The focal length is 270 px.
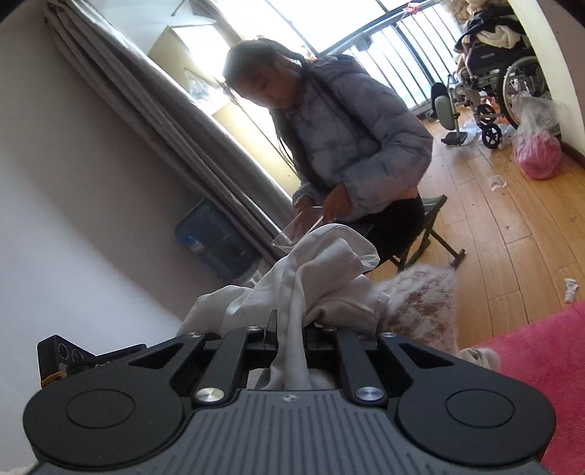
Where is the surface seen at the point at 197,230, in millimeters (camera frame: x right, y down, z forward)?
(-416, -88, 1164)

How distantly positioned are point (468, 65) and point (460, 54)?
3.36 inches

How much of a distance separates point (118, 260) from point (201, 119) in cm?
67.1

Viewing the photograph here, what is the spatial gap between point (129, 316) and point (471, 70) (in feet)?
6.593

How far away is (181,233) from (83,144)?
0.664 metres

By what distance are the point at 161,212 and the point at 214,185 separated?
315 millimetres

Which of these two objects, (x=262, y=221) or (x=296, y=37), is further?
(x=296, y=37)

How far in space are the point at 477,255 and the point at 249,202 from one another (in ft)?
3.233

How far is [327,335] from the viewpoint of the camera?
93 millimetres

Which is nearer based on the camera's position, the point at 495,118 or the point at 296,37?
the point at 495,118

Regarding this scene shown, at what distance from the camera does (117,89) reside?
913 mm

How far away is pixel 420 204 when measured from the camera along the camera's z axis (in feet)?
2.488

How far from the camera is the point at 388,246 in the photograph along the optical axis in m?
0.757

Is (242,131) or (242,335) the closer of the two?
(242,335)

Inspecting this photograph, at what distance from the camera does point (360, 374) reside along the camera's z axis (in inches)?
2.53

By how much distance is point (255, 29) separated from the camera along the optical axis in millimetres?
1594

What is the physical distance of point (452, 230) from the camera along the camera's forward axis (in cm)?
109.3

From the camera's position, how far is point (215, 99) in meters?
1.191

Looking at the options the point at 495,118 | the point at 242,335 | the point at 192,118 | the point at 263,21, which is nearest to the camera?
the point at 242,335

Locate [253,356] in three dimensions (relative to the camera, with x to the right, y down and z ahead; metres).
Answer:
(-0.013, 0.036, 0.087)

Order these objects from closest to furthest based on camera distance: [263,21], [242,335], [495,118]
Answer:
1. [242,335]
2. [495,118]
3. [263,21]

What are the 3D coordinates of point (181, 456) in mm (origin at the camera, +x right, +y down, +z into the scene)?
(-20, 38, 37)

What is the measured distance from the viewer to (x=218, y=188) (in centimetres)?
110.0
